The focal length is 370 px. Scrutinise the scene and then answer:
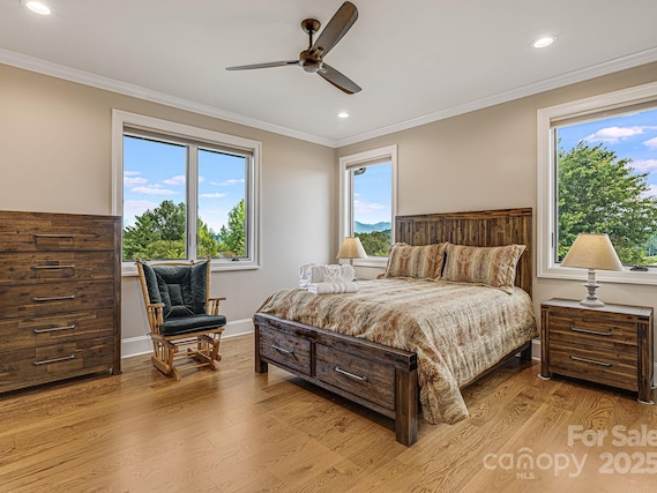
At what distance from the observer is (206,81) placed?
138 inches

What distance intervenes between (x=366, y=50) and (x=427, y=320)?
7.06 ft

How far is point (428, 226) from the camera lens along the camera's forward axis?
4.44 m

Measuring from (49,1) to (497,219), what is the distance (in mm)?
4060

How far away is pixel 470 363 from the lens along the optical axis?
248cm

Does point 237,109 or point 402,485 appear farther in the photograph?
point 237,109

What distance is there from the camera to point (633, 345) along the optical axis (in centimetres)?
270

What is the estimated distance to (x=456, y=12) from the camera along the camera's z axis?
8.16ft

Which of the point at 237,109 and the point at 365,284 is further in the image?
the point at 237,109

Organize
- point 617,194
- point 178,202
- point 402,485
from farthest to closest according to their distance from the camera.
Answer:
point 178,202, point 617,194, point 402,485

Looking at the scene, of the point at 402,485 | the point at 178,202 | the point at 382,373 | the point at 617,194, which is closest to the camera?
the point at 402,485

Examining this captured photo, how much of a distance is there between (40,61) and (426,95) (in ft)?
11.6

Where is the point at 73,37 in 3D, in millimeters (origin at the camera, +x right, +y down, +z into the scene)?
(-1907, -1560, 2699)

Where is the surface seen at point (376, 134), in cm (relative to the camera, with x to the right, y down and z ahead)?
(66, -153, 507)

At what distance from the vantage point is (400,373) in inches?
83.0

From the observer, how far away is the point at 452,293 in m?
2.95

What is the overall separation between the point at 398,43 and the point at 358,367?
2416 mm

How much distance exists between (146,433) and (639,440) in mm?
2872

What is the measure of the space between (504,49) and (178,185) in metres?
3.37

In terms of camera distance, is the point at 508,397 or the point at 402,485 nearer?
the point at 402,485

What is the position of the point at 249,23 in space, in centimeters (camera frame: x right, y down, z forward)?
(-56, -157, 258)

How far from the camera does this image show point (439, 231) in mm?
4327

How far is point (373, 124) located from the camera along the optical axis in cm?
481
